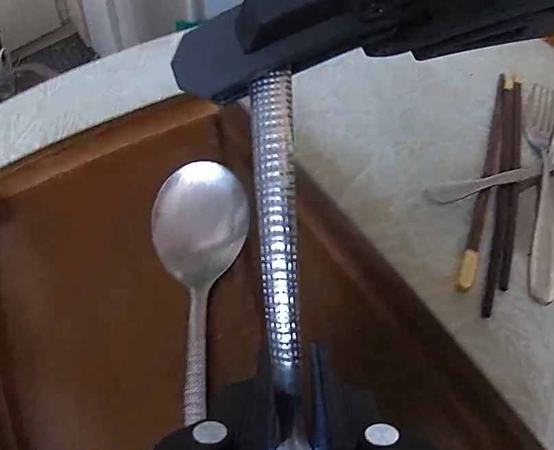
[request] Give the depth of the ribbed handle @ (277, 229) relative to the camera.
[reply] The depth is 104 mm.
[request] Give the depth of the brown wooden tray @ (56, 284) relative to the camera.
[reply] The depth is 178 mm.
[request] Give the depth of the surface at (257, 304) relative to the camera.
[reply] The depth is 173 mm.
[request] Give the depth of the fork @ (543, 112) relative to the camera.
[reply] The depth is 288 mm.
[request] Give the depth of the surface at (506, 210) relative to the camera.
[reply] The depth is 214 mm.
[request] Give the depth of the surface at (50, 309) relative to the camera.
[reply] The depth is 170 mm.
